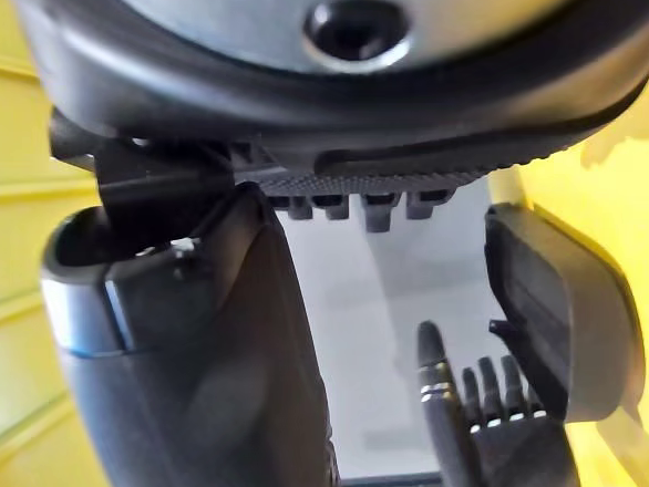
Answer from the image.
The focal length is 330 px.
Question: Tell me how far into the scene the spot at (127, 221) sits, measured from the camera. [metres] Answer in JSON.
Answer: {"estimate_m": 0.060}

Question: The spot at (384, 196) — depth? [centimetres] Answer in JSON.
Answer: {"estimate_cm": 9.8}

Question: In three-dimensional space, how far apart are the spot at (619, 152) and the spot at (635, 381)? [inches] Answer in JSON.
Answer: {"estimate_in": 5.2}

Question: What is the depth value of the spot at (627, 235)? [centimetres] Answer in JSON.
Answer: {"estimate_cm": 18.0}

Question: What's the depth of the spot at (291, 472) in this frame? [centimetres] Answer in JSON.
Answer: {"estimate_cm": 6.9}

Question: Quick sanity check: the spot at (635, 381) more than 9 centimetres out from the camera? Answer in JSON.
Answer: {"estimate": true}

